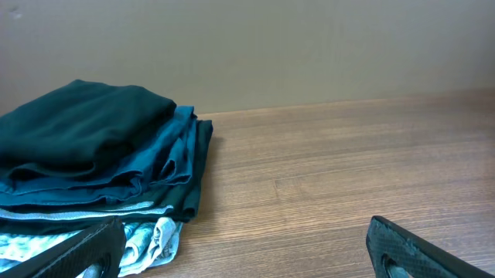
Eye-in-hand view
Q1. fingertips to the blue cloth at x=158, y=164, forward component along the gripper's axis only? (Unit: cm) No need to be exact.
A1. approx. 19 cm

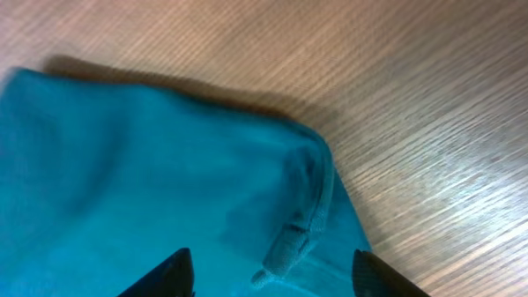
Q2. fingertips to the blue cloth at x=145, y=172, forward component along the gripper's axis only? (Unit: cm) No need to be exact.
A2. approx. 6 cm

